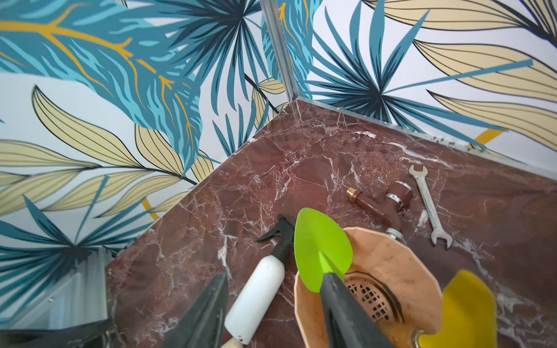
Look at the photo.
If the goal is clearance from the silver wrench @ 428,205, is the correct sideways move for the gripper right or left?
left

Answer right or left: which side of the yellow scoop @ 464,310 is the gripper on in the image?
left

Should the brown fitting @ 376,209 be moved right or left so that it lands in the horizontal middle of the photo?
left

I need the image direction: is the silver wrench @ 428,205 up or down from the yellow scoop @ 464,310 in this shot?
up

